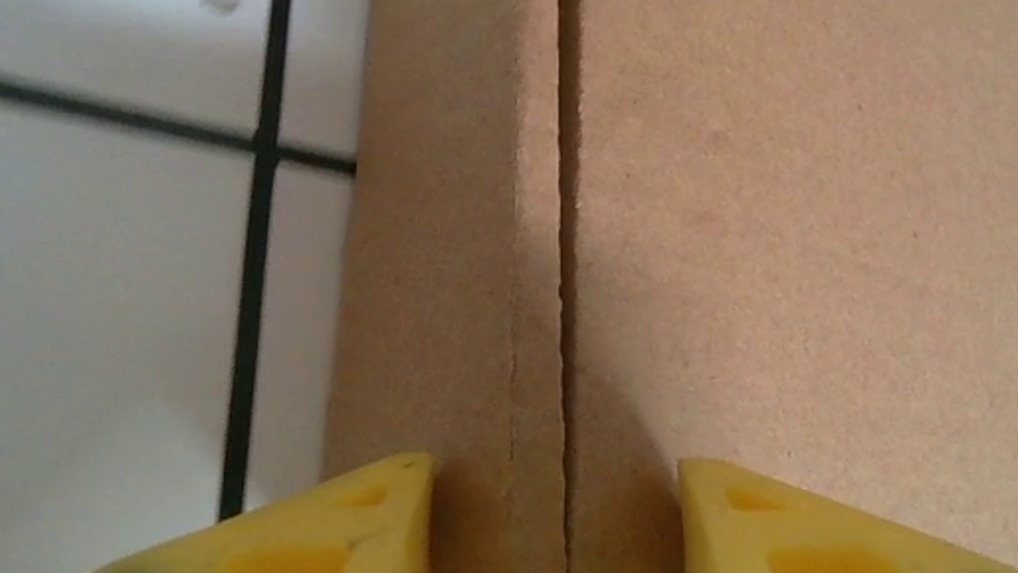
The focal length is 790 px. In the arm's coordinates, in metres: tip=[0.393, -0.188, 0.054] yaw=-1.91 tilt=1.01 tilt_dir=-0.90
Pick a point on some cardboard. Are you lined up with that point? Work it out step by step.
Cardboard: at (741, 173)
Going straight down, the gripper lands at: (554, 498)
Error right in the picture ≈ 0.033 m
Error up in the picture ≈ 0.048 m
Picture right, in the arm's axes = (cos(yaw), sin(yaw)) = (cos(-1.91), sin(-1.91)) = (-0.333, -0.943)
Picture up, in the arm's axes = (-sin(yaw), cos(yaw)) = (0.943, -0.333)
Move = error right × picture right + error up × picture up = 0.033 × (-0.333, -0.943) + 0.048 × (0.943, -0.333) = (0.034, -0.047) m
Goal = tip + move = (0.393, -0.188) + (0.034, -0.047) = (0.427, -0.235) m
Length of the move = √(0.034² + (-0.047)²) = 0.058 m
Lined up (within 0.02 m)? 0.058 ≥ 0.02, so no
